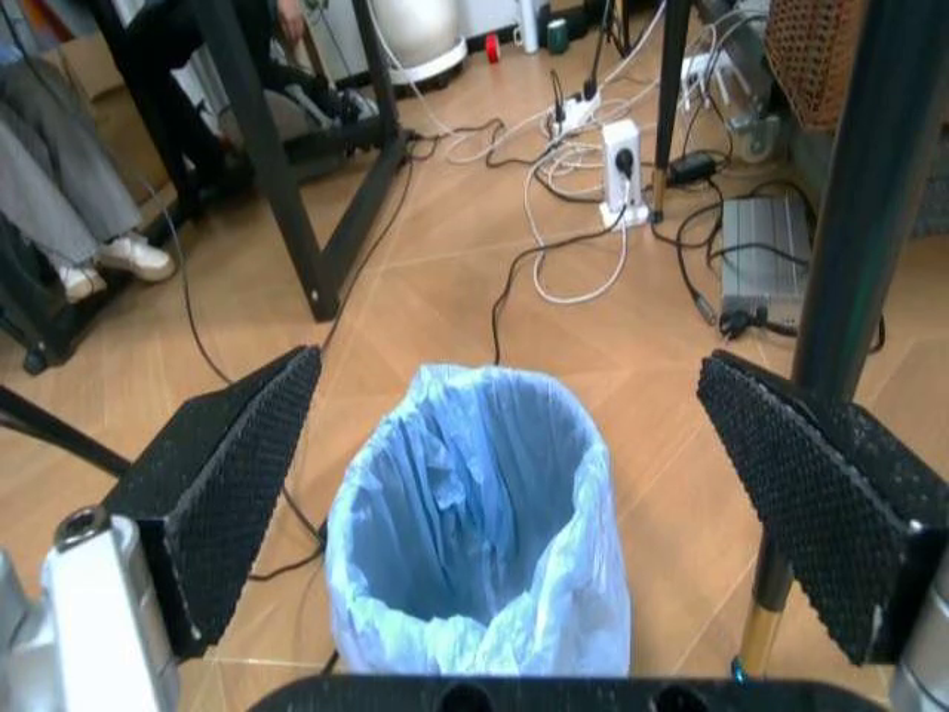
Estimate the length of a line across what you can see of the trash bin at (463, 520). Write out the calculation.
True span ~ 23.8 cm
Edges: (330, 519), (614, 522)
Span in the image = sqrt((614 - 330)**2 + (522 - 519)**2) = 284 px
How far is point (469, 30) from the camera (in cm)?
237.2
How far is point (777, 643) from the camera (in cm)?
49.7
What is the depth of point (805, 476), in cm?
8.3
